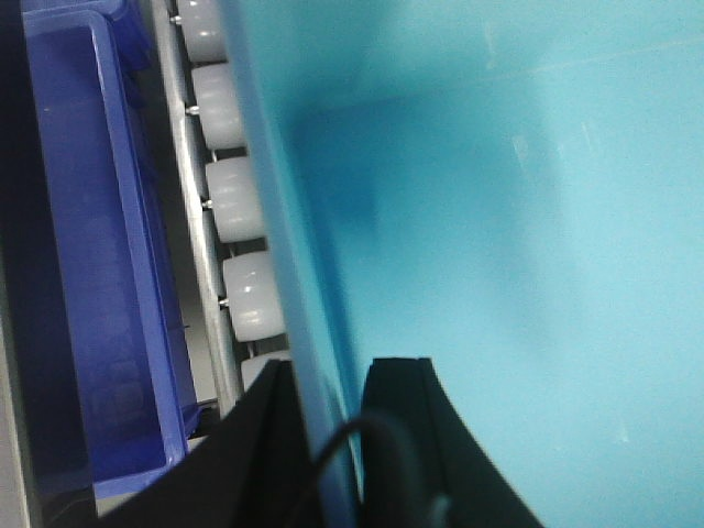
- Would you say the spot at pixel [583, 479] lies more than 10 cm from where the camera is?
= yes
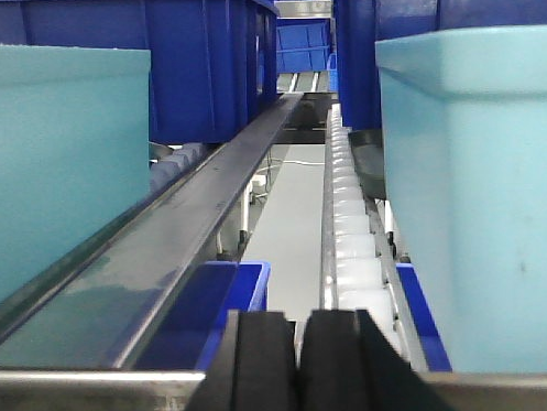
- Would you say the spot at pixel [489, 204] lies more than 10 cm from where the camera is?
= yes
